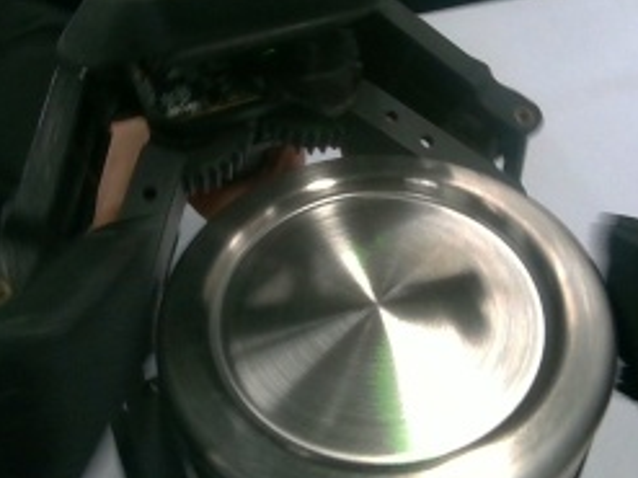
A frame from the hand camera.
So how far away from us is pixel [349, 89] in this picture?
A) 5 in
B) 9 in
A)
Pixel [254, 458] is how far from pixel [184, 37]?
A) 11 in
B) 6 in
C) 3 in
C)
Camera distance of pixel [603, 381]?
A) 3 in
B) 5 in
A)
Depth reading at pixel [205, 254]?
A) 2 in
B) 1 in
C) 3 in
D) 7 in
C)
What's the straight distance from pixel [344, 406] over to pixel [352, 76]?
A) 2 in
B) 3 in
B)
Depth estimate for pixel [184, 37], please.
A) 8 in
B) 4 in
B)
